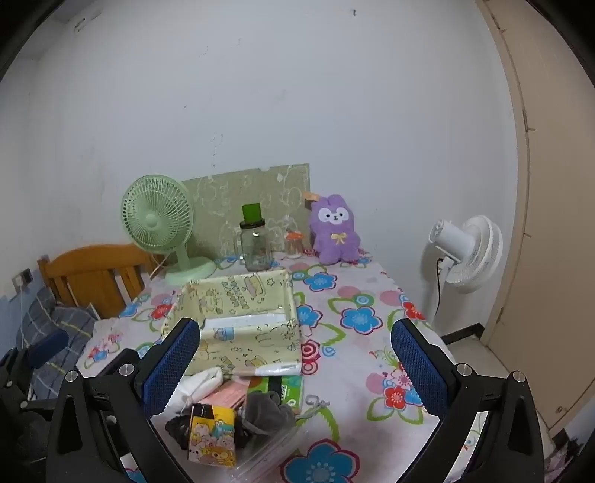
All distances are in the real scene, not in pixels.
Straight-line distance, pixel (363, 127) to pixel (428, 101): 31.2 cm.
Pixel (202, 391) and pixel (287, 212) are 59.7 cm apart.
The 3D distance between pixel (314, 159) and pixel (318, 285) comes to 39.4 cm.
The z-distance from the camera to pixel (363, 127) is 64.0 cm.
Of pixel (287, 212) and pixel (202, 391), the one in front from the camera's view is pixel (202, 391).
Comparing pixel (402, 264) and pixel (314, 159), the smaller distance from the camera belongs to pixel (314, 159).
The estimated depth of pixel (318, 285) from the camera is 53.9 cm.
